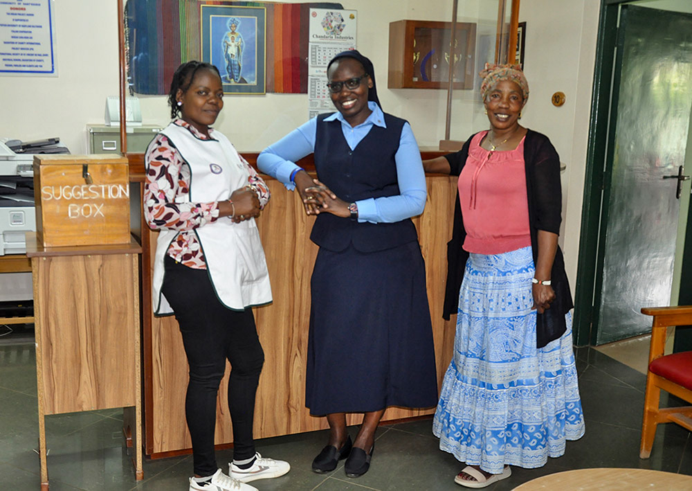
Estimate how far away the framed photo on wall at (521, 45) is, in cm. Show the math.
Edge pixels: (524, 21), (521, 68)
Real size ≈ 30.5 cm
Size in pixels = √((524 − 521)² + (68 − 21)²) = 47 px
Focal length ≈ 700 px
Depth = focal length × real size / size in pixels = 700 × 30.5 / 47 = 454.3 cm
